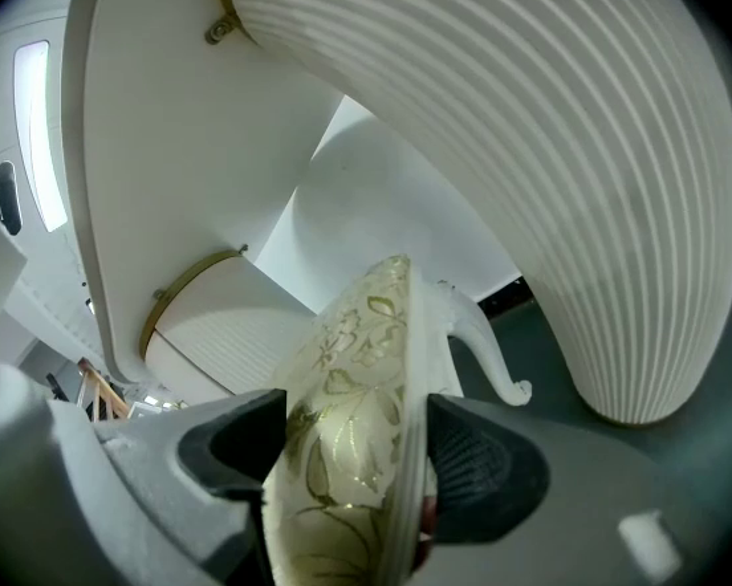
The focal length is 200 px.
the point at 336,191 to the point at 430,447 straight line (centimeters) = 52.7
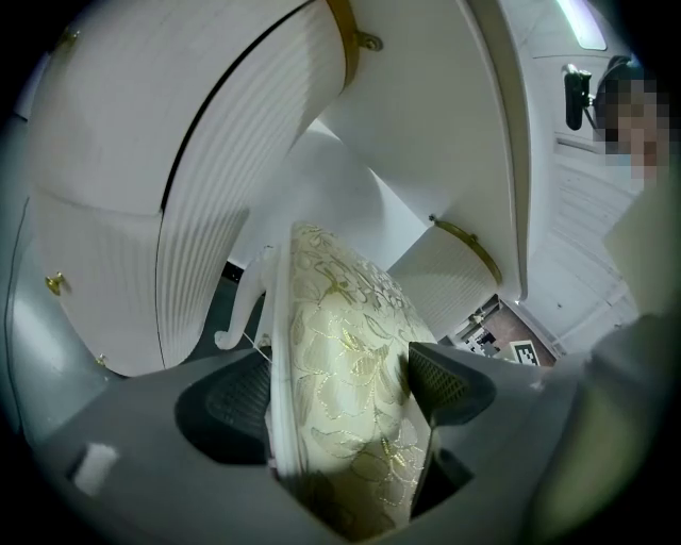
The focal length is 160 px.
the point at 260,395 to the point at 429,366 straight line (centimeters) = 8.6
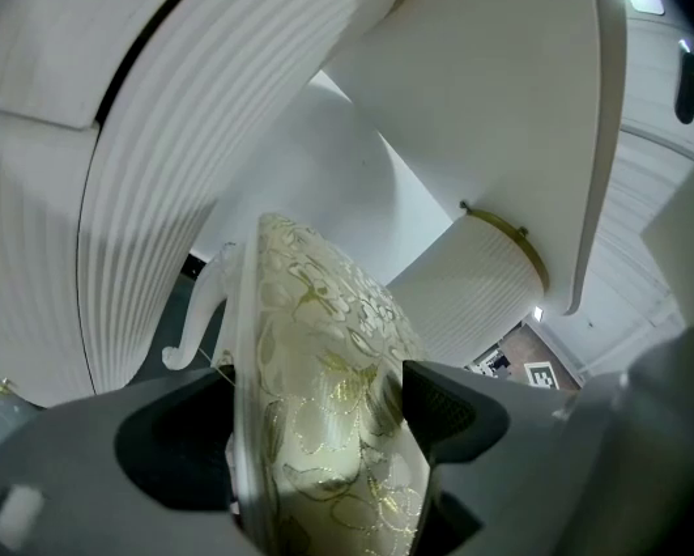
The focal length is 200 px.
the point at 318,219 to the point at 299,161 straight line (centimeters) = 16.4
